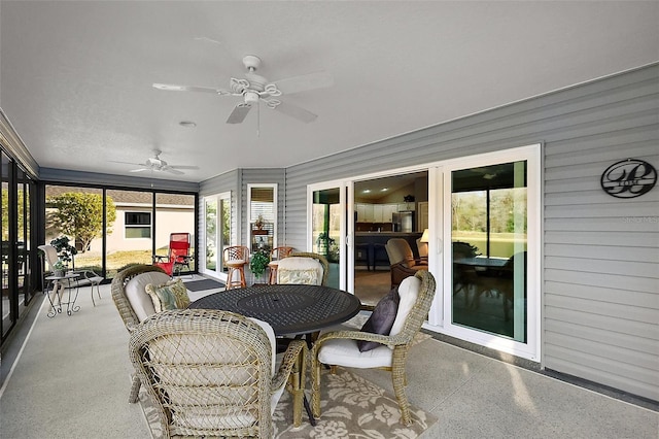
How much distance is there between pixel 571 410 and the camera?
7.30 ft

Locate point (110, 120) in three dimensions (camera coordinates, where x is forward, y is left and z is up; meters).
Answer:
(3.61, 2.60, 1.18)

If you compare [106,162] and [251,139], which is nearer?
[251,139]

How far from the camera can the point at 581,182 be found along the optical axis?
2.69m

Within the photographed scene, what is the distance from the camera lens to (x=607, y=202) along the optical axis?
256 centimetres

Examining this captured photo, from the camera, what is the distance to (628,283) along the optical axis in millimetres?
2449

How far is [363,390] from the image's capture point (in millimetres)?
2488

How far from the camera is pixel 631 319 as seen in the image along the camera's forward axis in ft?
7.97

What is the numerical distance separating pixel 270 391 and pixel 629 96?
3416mm

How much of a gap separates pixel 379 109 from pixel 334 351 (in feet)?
8.19

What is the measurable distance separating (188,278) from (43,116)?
5.03 m

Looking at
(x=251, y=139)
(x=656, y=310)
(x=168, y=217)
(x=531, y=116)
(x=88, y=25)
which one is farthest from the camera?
(x=168, y=217)

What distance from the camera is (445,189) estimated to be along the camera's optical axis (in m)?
3.74

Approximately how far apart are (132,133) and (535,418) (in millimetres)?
5257

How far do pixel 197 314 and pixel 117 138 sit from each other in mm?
4343

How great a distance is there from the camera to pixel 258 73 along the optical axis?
2.48m

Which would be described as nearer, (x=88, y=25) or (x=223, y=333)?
(x=223, y=333)

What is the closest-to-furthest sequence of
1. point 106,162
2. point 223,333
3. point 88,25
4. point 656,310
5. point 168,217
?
point 223,333
point 88,25
point 656,310
point 106,162
point 168,217

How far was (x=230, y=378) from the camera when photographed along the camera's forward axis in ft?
4.26

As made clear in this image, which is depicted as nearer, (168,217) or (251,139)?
(251,139)

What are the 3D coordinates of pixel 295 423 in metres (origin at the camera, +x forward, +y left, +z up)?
(2.02, 0.23, -1.36)

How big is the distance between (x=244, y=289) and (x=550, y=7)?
10.3 ft

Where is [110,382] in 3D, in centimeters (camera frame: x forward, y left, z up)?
(263, 189, -141)
